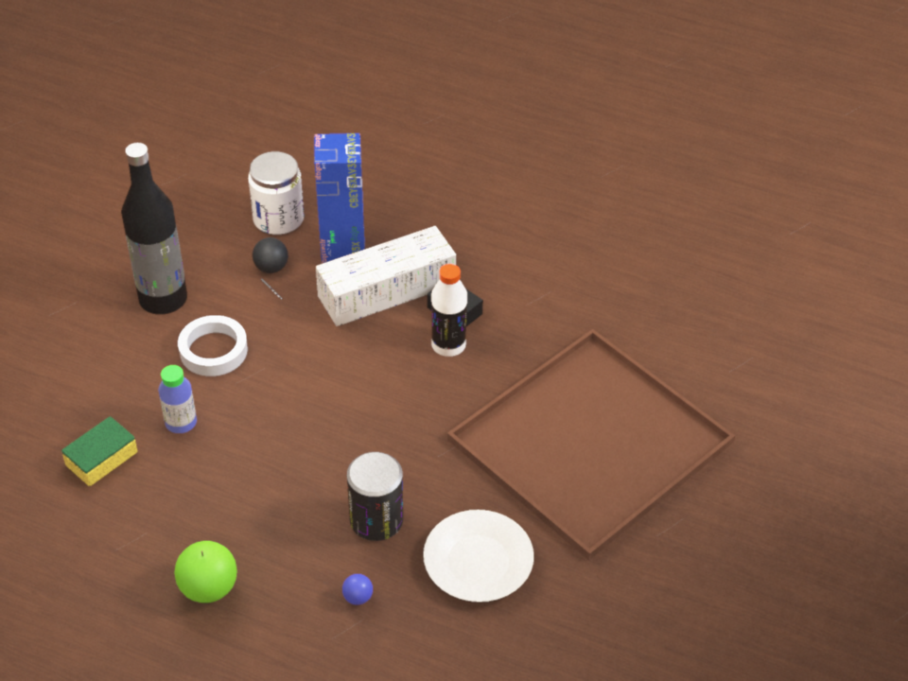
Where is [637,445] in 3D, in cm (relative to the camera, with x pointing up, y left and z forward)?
(-15.1, -26.5, 224.6)

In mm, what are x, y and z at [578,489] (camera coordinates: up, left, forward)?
(-209, -175, 2191)

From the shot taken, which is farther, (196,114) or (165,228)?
(196,114)

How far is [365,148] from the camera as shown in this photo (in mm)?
2681

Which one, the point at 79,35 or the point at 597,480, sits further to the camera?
the point at 79,35

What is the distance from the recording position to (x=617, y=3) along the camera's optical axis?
2975 mm

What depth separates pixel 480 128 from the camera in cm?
272.2

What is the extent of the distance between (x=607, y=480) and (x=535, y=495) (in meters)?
0.106

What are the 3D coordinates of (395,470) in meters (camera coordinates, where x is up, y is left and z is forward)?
(-0.173, 0.077, 2.075)

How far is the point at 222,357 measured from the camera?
91.42 inches

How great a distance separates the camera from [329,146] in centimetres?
235.2

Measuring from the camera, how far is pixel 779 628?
2.045 meters

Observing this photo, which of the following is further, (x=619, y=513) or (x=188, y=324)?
(x=188, y=324)

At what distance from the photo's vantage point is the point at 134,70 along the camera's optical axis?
2819 mm

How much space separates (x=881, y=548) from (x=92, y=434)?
1109 mm

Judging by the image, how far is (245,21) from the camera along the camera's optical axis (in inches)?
115.05

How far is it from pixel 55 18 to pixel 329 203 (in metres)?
0.867

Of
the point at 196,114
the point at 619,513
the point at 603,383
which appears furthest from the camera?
the point at 196,114

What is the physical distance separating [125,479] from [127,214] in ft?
1.274

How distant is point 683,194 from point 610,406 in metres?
0.492

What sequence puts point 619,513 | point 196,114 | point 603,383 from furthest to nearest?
point 196,114
point 603,383
point 619,513

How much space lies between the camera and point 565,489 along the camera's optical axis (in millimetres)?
2190

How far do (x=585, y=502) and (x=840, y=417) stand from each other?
0.415 meters
